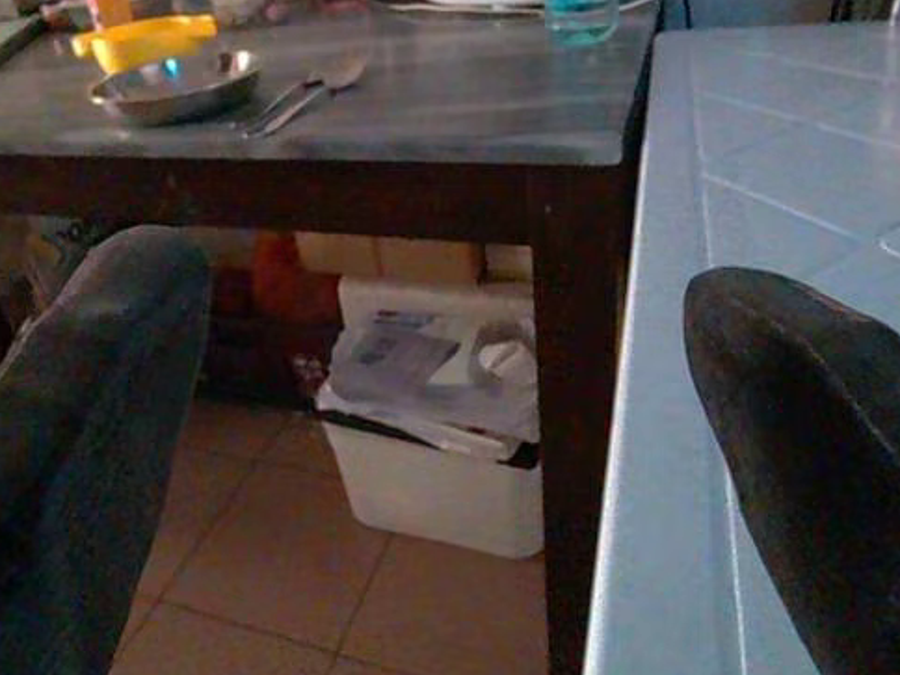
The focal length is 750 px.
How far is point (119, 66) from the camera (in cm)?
72.3
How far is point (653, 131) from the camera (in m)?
0.472
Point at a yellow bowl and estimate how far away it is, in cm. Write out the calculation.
Pixel: (125, 47)
Edges: (81, 57), (217, 26)
Size in pixels = sqrt((217 - 81)^2 + (57 - 26)^2) = 139 px
Real size ≈ 13.6 cm
Depth = focal length * real size / size in pixels = 750 * 13.6 / 139 = 73.4 cm
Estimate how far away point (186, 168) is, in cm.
60.4
